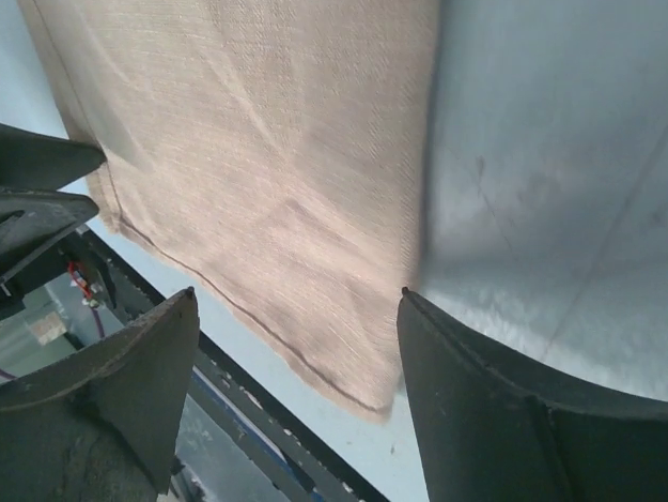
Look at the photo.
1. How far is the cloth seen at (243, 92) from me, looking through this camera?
The range from the camera to the cloth seen at (243, 92) is 16.3 cm.
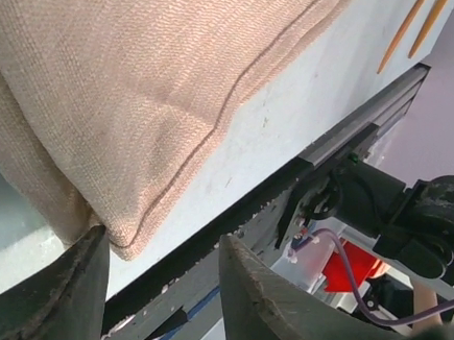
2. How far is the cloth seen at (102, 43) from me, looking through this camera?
The range from the camera to the cloth seen at (102, 43) is 11.7 cm.
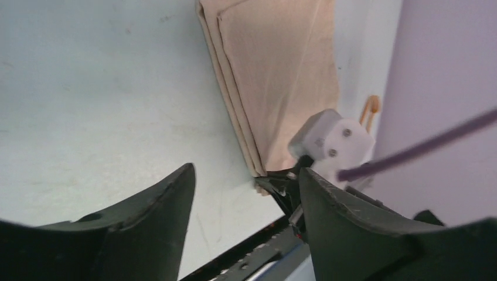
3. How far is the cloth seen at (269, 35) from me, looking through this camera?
The range from the camera to the cloth seen at (269, 35) is 29.7 cm.
